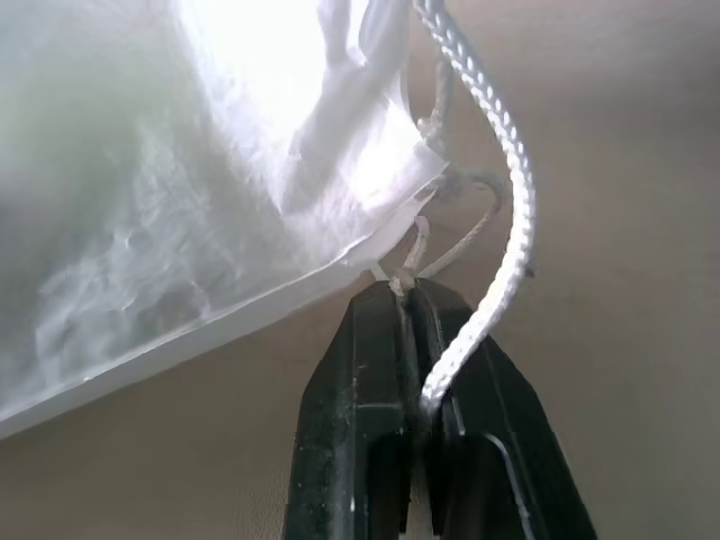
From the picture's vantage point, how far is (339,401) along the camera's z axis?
60 mm

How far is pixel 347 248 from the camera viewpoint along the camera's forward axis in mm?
85

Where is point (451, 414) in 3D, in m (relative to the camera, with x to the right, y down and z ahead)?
(0.012, 0.019, 0.059)

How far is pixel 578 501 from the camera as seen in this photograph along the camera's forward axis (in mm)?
53

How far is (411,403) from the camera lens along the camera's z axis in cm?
6.2

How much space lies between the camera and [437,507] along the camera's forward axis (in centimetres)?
6.3

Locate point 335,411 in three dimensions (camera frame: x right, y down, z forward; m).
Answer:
(-0.003, 0.019, 0.059)

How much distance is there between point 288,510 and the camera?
0.176 ft

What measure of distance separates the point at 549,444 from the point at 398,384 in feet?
0.068

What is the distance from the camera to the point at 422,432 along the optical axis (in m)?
0.063

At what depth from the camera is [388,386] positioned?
5.9cm

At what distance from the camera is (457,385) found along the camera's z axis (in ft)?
0.202

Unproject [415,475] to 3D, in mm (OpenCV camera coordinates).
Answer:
(8, 30, 65)

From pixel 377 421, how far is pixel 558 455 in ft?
0.077
